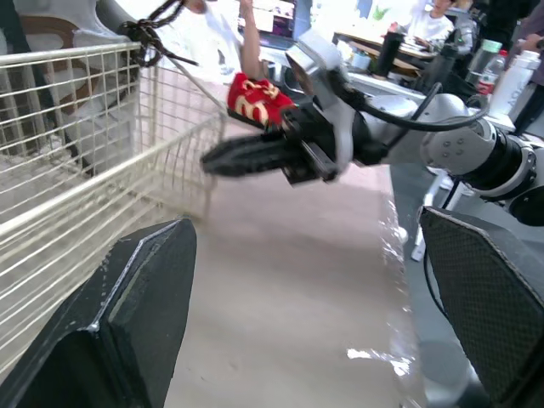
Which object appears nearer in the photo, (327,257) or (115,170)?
(115,170)

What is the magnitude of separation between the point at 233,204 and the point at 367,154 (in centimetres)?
13.6

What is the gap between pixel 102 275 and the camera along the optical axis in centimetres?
6.4

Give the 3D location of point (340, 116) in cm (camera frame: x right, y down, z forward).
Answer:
(4.9, -6.2, 25.2)

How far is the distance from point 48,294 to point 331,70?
9.07 inches

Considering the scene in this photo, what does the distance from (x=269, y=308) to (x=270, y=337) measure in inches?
0.94

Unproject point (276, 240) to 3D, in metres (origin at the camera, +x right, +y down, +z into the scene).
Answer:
(0.001, 0.037, 0.306)

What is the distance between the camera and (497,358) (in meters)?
0.066

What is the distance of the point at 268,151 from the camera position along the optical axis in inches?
10.52

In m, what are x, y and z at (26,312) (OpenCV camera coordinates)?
(-0.143, 0.066, 0.191)

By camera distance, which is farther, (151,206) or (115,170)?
(151,206)

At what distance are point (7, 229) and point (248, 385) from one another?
0.477 ft

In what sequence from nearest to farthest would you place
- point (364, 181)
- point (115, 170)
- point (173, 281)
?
1. point (173, 281)
2. point (115, 170)
3. point (364, 181)

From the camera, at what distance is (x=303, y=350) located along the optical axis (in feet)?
0.717

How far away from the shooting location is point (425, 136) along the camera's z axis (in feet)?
0.967

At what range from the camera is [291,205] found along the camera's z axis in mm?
361

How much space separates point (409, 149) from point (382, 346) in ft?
0.549

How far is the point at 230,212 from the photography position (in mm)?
324

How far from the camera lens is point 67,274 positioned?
0.698ft

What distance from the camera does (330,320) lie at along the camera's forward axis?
24.3cm

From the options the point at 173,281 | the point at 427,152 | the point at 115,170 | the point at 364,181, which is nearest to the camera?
the point at 173,281

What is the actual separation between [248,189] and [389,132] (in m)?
0.155

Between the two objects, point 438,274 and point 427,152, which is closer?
point 438,274
